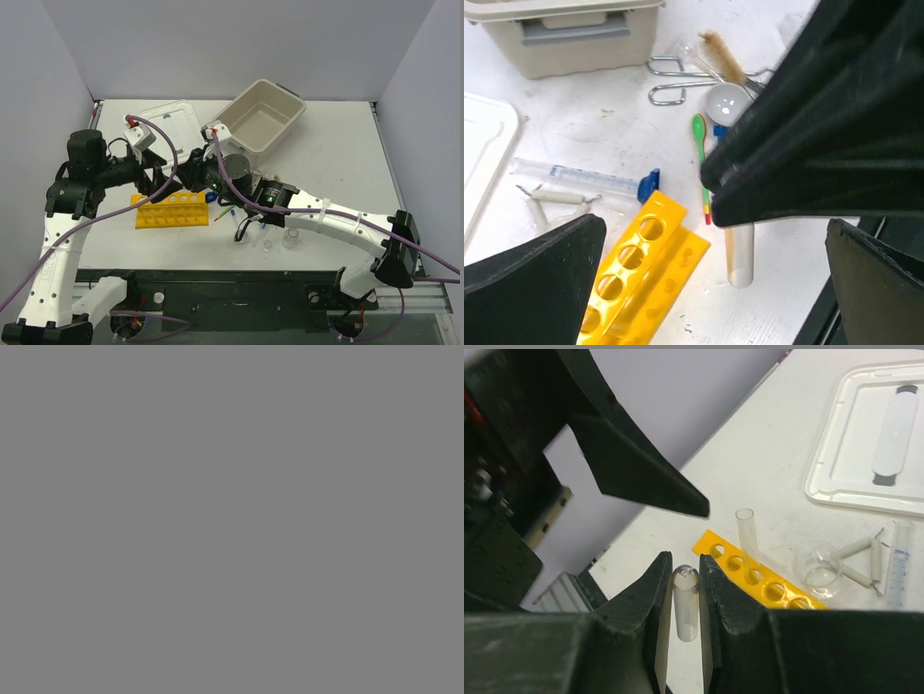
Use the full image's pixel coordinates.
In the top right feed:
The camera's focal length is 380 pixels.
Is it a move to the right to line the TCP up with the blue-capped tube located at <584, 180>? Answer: No.
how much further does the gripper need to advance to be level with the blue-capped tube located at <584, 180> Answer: ~8.0 inches.
